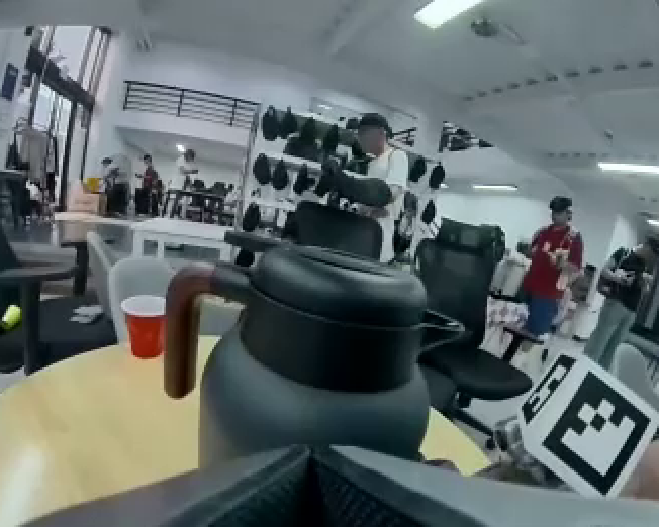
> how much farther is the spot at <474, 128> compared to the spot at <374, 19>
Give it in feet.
roughly 5.7 ft
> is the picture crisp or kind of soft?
kind of soft and a bit blurry
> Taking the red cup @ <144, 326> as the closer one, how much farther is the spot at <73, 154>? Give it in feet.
roughly 16.5 ft
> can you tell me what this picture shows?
a dark jug with a brown handle and a red cup sit on a round table in a big open room, with office chairs and several people in the background.
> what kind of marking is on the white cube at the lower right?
black and white square marker patterns
